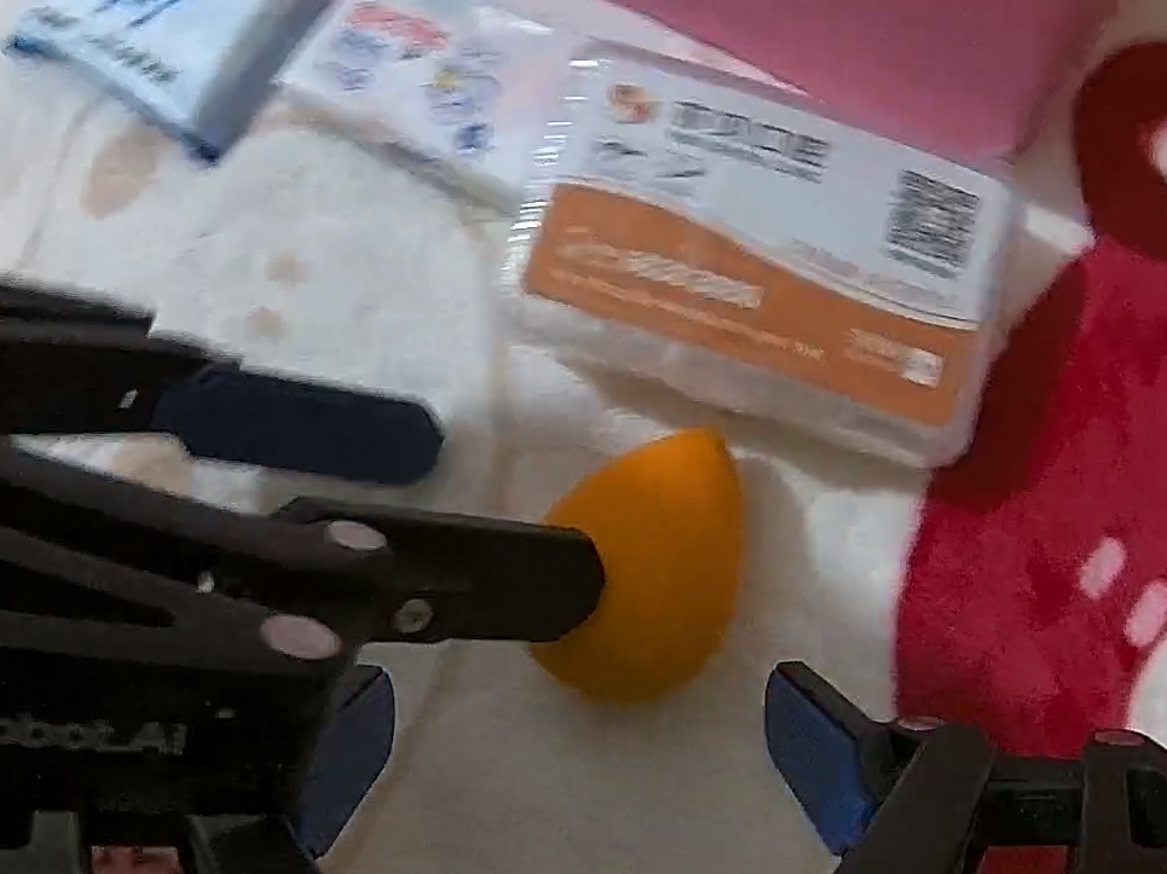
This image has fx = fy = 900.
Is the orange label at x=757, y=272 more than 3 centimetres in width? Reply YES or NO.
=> NO.
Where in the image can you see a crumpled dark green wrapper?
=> Not in this picture.
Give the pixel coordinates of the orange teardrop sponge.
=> x=662, y=561
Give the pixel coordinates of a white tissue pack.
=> x=417, y=76
